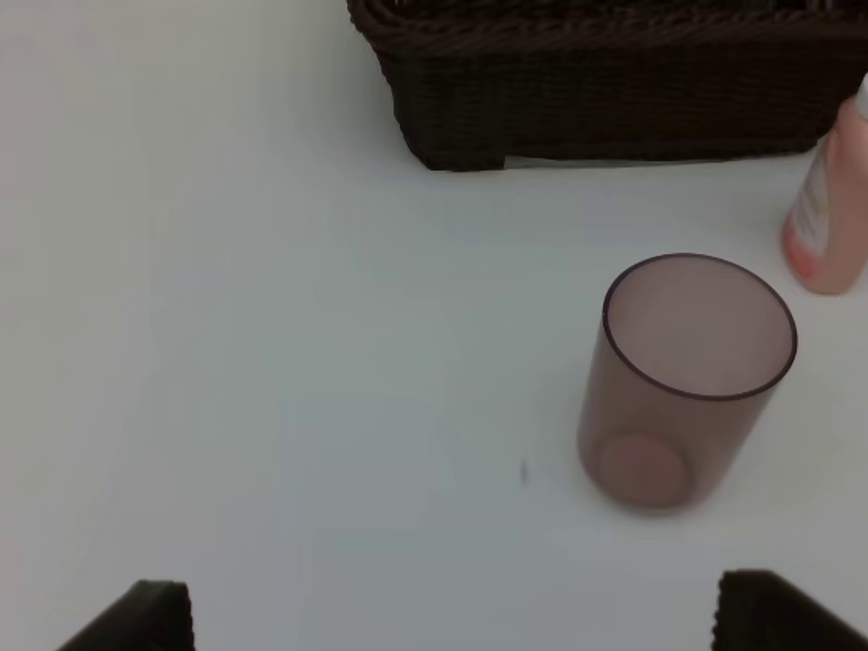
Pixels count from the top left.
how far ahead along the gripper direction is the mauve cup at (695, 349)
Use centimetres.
24.9 cm

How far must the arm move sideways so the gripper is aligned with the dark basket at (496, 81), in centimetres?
3.4 cm to the right

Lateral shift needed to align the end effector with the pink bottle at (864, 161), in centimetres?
19.2 cm to the right

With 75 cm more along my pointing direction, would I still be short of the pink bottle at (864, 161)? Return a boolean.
False

